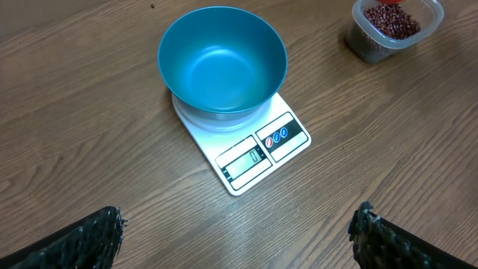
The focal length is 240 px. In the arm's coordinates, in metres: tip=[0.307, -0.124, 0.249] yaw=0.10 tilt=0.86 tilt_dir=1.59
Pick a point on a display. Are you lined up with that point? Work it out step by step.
Display: pixel (249, 159)
Going straight down, the gripper lands at: (222, 231)
Offset right in the picture ≈ 0.036 m
Offset up in the picture ≈ 0.098 m
Picture right, in the arm's axes = (cos(yaw), sin(yaw)) = (cos(0.10), sin(0.10)) = (0.995, 0.100)
Picture up, in the arm's axes = (-sin(yaw), cos(yaw)) = (-0.100, 0.995)
Move = offset right × picture right + offset up × picture up = 0.036 × (0.995, 0.100) + 0.098 × (-0.100, 0.995) = (0.026, 0.101) m
Target = tip + move = (0.307, -0.124) + (0.026, 0.101) = (0.333, -0.023) m
Distance to move = √(0.026² + 0.101²) = 0.104 m
Lined up (within 0.02 m)? 0.104 ≥ 0.02, so no
